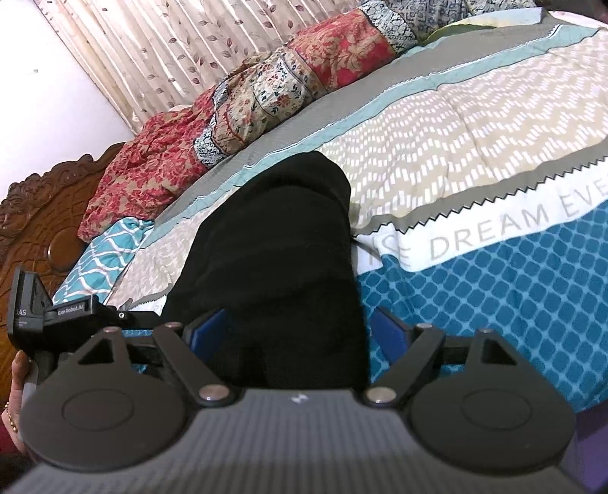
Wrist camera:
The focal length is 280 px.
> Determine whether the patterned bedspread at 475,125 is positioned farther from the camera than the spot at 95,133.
no
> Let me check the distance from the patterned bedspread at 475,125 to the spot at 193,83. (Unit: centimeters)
Just about 149.6 centimeters.
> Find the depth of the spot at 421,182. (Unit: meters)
Estimated at 0.233 meters.
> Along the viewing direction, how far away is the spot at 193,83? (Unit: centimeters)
Depth: 129.6 centimeters.
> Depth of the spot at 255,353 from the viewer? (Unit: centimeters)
Depth: 13.5 centimeters.
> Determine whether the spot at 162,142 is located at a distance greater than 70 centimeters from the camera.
yes
